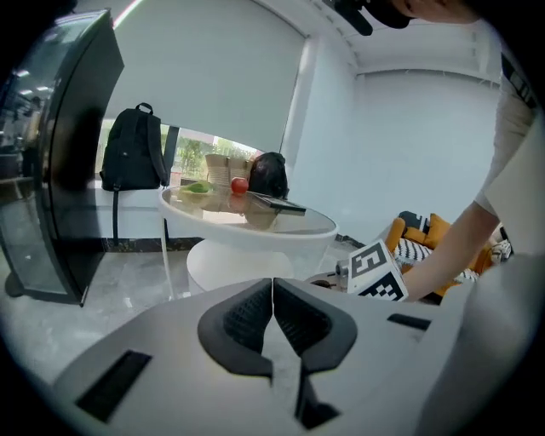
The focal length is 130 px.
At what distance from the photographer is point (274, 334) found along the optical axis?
1.352 feet

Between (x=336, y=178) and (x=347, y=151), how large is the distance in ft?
1.58

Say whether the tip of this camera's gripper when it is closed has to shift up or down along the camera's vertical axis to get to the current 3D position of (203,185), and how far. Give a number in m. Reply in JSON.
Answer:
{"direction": "up", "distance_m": 0.150}

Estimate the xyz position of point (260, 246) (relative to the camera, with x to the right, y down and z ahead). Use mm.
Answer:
(-18, 50, 198)

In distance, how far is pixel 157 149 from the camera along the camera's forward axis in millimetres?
549

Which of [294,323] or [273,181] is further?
[273,181]

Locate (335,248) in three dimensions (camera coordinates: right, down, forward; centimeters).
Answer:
(76.4, 40.2, 143.4)

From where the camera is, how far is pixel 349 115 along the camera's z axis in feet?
4.56

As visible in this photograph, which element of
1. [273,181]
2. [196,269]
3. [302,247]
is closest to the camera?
[302,247]

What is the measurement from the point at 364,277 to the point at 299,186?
112.2 centimetres

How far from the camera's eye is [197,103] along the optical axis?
2.171ft

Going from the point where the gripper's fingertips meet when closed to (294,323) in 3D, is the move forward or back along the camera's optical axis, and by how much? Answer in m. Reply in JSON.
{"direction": "back", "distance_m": 0.034}

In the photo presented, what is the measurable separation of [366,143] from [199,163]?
6.781 ft

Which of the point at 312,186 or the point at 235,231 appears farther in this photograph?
the point at 312,186

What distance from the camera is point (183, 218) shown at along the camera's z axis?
0.630 feet

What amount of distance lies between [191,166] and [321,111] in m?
1.34

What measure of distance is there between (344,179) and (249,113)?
150.3cm

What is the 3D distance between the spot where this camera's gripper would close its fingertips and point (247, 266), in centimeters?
42.5

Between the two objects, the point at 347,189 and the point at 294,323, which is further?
the point at 347,189

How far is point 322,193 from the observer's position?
144.6cm

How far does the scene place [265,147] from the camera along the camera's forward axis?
3.598 ft

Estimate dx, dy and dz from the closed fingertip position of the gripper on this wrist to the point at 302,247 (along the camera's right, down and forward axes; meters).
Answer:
(0.048, 0.005, 0.115)

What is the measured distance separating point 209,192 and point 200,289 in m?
0.32

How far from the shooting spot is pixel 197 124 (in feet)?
2.36

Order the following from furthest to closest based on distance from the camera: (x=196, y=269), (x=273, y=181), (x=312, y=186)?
(x=312, y=186)
(x=273, y=181)
(x=196, y=269)

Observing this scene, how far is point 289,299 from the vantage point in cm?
8.1

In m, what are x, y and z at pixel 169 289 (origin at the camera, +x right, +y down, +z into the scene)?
(-0.473, 0.349, 0.456)
